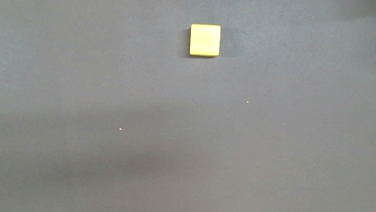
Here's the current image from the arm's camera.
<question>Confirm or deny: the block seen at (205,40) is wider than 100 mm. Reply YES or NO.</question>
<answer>NO</answer>
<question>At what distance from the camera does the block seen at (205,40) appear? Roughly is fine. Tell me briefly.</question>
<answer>Its depth is about 538 mm.</answer>
